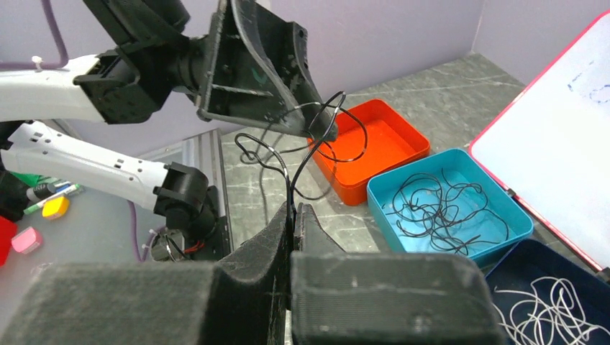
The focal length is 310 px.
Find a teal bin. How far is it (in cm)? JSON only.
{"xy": [439, 174], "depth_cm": 57.1}
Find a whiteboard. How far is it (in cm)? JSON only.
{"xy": [541, 149], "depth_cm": 48.2}
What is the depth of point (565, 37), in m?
0.59
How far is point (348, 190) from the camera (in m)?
0.54
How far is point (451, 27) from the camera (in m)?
0.77
